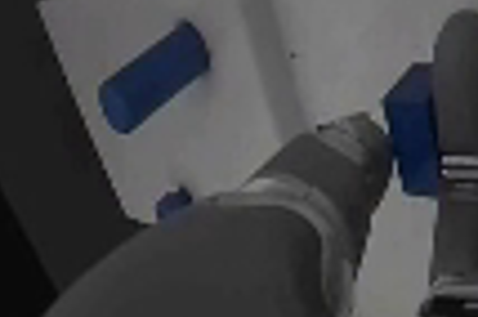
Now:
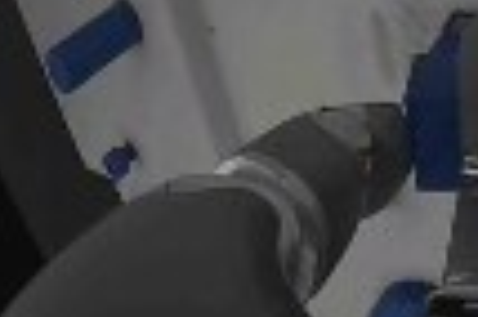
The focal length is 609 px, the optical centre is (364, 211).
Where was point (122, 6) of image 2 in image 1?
[185, 32]
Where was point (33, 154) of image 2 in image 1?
[62, 205]
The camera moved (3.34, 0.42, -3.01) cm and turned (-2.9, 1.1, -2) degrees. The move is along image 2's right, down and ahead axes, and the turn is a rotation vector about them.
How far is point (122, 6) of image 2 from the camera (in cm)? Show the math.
Same point in image 1: (185, 32)
Lens distortion: too large to triangulate
Depth ~ 22.2 cm
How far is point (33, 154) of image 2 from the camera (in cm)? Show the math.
Same point in image 1: (62, 205)
Lens distortion: too large to triangulate
Depth ~ 45.5 cm
